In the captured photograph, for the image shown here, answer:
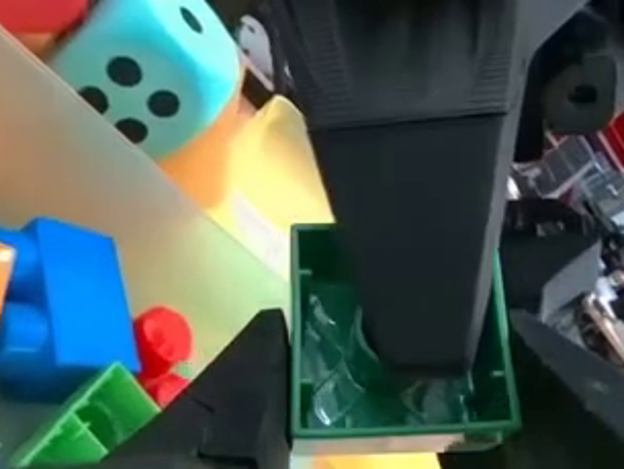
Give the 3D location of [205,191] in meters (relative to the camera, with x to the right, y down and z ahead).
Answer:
(-0.059, -0.024, 0.376)

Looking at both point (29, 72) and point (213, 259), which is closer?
point (29, 72)

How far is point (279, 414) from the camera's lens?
0.092m

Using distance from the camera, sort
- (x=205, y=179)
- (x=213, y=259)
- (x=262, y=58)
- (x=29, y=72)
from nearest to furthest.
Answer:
(x=29, y=72)
(x=213, y=259)
(x=205, y=179)
(x=262, y=58)

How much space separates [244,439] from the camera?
6.9cm

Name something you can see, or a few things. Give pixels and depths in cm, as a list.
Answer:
- green brick [389,404]: 10.1 cm
- teal die [144,60]: 32.4 cm

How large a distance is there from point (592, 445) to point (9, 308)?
0.689 ft

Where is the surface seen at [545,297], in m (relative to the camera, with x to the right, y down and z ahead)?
(0.057, 0.015, 0.159)

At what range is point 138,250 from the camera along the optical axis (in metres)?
0.298

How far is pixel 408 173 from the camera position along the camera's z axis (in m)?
0.090

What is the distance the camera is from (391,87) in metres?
0.094

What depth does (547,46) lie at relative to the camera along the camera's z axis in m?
0.155

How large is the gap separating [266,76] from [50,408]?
1.235ft

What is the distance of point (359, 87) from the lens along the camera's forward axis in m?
0.095

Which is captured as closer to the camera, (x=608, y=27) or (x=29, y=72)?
(x=608, y=27)

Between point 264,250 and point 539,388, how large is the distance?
34.5 cm

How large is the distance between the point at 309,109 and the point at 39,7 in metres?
0.254

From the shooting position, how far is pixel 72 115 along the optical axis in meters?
0.258
